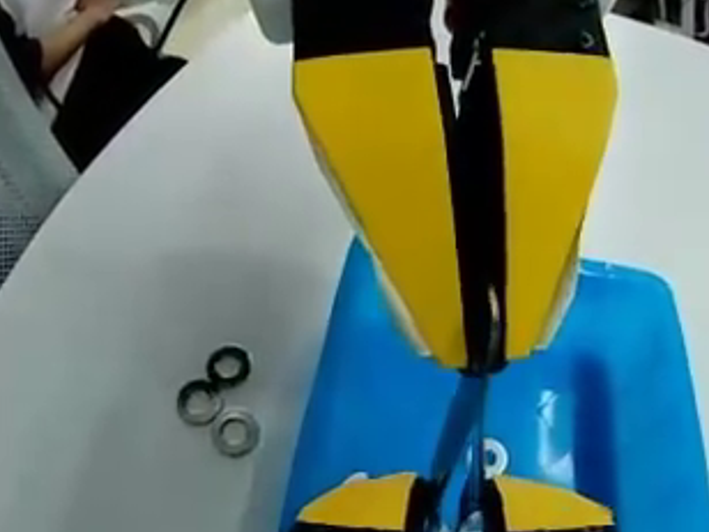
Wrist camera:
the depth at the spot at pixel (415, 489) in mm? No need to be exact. ~100 mm
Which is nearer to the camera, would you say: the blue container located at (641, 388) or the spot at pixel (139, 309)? the blue container located at (641, 388)
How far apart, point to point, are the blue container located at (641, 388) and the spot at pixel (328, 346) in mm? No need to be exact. ~116 mm
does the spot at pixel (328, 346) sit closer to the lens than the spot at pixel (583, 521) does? nope
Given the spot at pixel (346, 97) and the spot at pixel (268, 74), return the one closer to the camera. the spot at pixel (346, 97)
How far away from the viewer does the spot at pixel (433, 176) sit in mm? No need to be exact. ~64 mm
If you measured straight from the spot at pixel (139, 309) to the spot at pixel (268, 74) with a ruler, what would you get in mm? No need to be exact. ~226 mm
